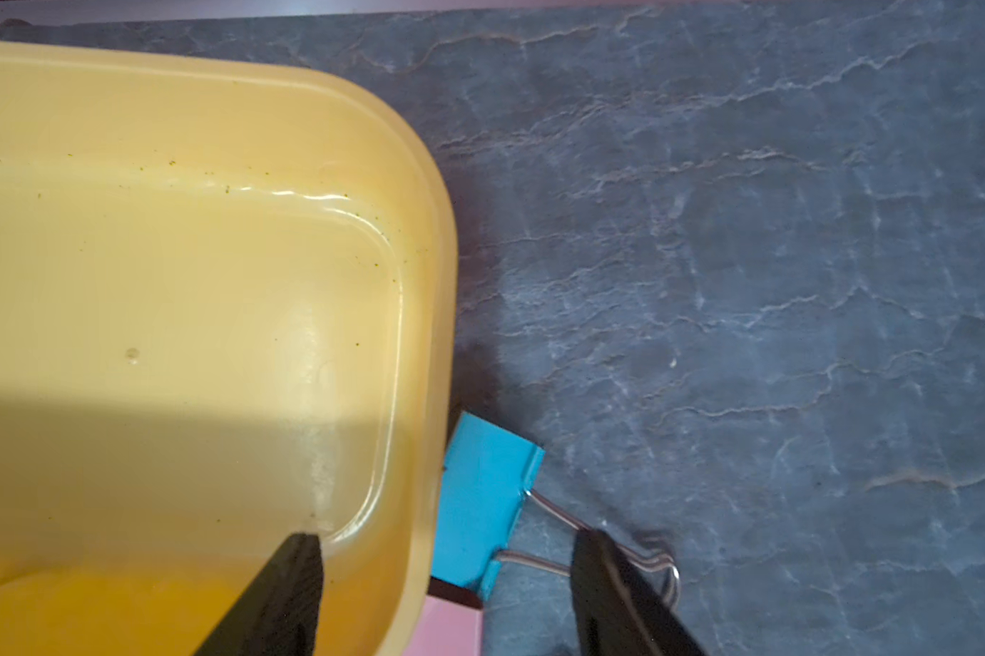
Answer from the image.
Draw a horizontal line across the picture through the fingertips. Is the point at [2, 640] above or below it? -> below
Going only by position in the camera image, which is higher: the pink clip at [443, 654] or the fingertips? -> the fingertips
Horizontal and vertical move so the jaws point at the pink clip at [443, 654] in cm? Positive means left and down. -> -0.1, 8.5
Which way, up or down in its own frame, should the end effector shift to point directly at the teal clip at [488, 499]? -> down
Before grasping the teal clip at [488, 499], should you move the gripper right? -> yes
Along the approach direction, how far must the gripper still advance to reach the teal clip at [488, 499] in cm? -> 5.8
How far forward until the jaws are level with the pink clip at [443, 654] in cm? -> 3.1
